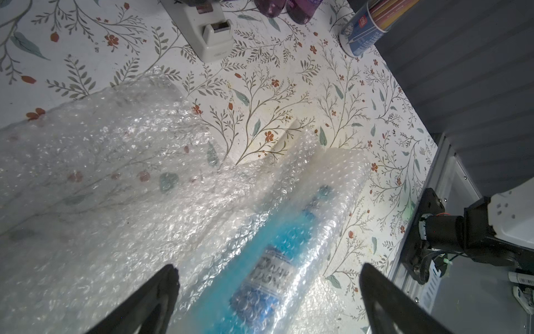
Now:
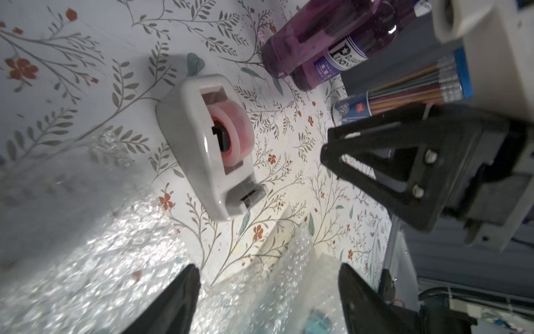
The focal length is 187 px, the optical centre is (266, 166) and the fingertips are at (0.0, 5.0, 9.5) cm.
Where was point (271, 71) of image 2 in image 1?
[264, 10]
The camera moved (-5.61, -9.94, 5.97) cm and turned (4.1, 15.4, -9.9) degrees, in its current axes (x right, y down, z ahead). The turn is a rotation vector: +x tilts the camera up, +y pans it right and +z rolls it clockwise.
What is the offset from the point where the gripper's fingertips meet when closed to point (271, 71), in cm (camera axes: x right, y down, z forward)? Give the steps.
Match in image 1: (264, 10)
Lens distortion: small, but non-square pixels can throw off triangulation
Depth by eye ≈ 26.7 cm
Right of the camera ≈ 0.7 cm
Down from the camera ≈ -12.8 cm
Offset = (right, down, depth) - fingertips = (0.7, -12.8, 26.7) - (0.0, 5.0, 9.5) = (0.7, -17.8, 17.2) cm
If I closed now, would that point be between the fingertips? no
